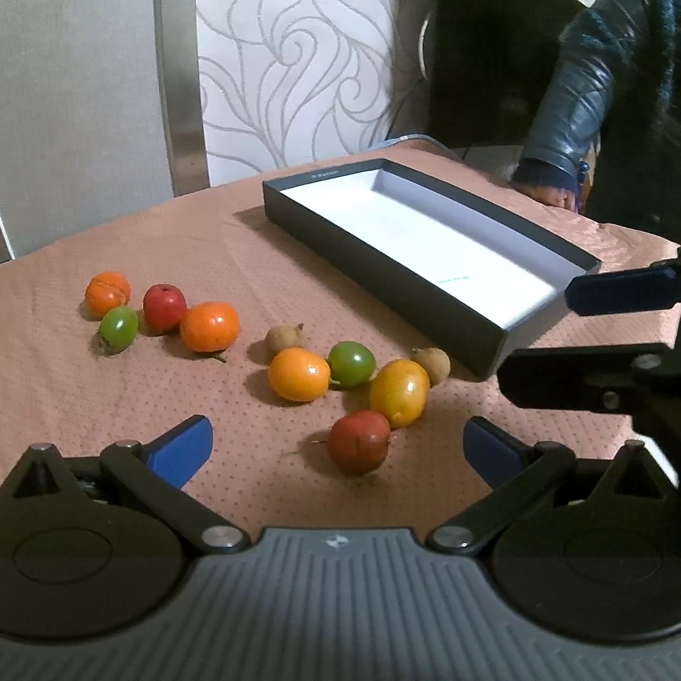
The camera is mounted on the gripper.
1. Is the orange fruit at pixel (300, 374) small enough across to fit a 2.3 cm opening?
No
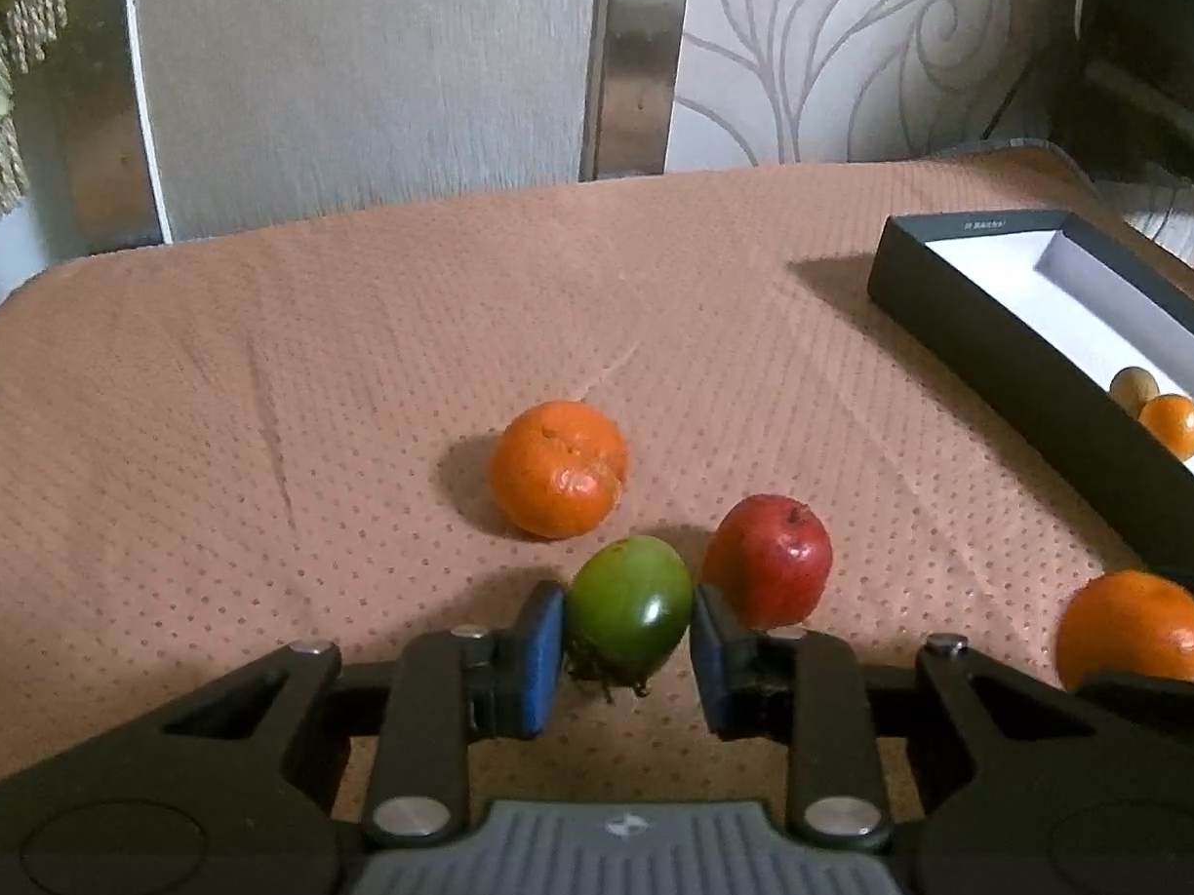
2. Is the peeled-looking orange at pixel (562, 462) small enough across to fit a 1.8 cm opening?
No
